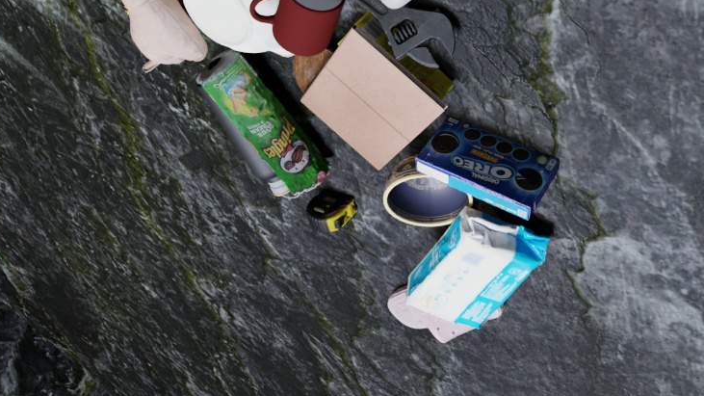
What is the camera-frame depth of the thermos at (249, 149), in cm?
130.4
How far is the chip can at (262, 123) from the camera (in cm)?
122.9
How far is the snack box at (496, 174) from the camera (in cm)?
104.1
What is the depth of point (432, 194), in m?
1.099
